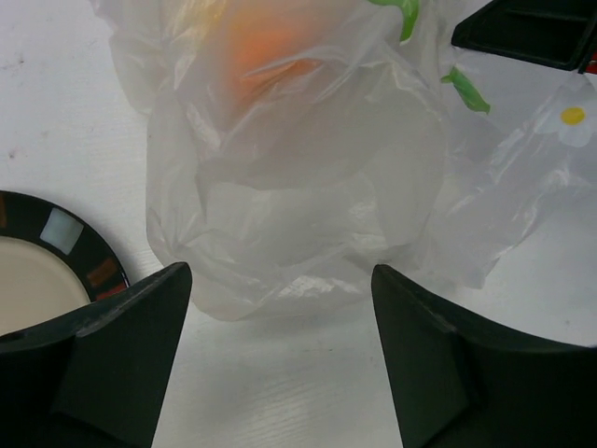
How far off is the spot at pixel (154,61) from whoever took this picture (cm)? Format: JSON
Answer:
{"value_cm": 32.3}
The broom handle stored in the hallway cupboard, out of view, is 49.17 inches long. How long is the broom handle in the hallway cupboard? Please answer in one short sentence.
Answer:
The broom handle is 49.17 inches long.
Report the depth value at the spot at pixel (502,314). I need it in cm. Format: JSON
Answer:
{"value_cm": 32.8}
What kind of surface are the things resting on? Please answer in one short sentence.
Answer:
They are resting on a white, slightly marked flat surface.
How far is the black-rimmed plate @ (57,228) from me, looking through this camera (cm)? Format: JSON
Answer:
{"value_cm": 26.1}
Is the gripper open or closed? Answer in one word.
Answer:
Open
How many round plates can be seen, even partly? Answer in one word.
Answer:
One
